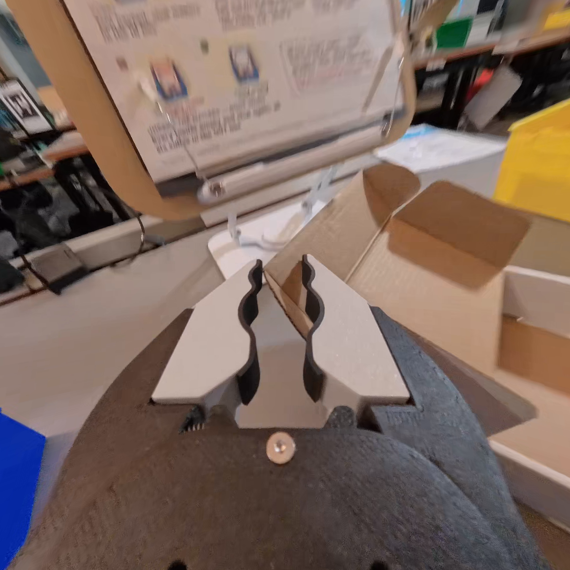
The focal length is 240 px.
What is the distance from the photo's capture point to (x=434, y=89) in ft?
13.988

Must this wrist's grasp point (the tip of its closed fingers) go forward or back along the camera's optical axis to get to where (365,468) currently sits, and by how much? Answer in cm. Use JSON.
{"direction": "back", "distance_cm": 10.5}

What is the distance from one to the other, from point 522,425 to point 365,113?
30.5cm

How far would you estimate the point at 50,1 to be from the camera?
16.2 centimetres

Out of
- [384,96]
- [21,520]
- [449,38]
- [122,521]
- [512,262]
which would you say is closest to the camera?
[122,521]

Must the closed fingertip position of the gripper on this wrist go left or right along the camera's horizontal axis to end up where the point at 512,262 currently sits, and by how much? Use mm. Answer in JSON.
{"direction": "right", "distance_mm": 266}

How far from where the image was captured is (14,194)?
1215mm

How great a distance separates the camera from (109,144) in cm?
18.6

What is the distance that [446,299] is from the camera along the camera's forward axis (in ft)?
0.584

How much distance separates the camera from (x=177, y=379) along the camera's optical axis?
2.68 inches

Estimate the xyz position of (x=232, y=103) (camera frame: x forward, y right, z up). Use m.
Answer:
(0.206, -0.045, 0.156)

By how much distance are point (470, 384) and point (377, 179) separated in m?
0.169

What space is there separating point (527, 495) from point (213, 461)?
191 mm

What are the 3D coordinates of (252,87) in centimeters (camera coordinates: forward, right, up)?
(20.9, -2.9, 17.2)

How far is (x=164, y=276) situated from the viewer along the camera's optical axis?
366 millimetres

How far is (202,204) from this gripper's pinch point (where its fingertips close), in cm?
12.0

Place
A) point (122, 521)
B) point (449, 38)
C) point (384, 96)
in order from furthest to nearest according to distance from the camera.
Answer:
point (449, 38), point (384, 96), point (122, 521)

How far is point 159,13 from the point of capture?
0.590ft

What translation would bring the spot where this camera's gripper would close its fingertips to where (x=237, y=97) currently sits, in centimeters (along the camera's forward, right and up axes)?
(5.4, -4.1, 14.7)

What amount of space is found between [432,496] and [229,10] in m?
0.310

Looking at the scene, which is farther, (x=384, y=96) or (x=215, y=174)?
(x=384, y=96)

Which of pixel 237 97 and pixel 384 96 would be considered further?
pixel 384 96

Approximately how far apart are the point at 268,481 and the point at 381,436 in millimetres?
26

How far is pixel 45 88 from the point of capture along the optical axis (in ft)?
8.049

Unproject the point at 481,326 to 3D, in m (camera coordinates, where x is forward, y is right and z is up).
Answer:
(0.169, 0.138, -0.029)

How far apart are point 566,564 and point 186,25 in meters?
0.418

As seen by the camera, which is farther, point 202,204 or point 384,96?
point 384,96
